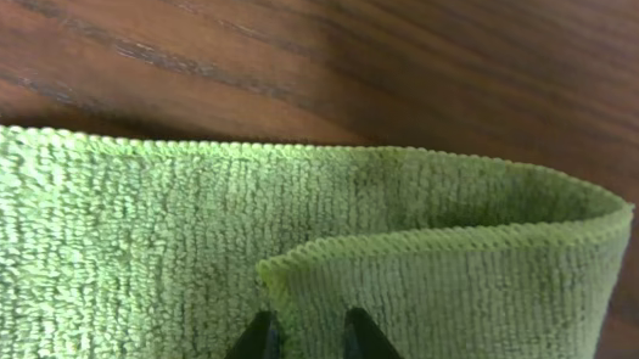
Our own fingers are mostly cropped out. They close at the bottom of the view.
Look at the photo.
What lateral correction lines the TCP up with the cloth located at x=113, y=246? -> left: 44 mm
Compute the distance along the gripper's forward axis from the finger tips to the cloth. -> 6 mm
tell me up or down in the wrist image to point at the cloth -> up
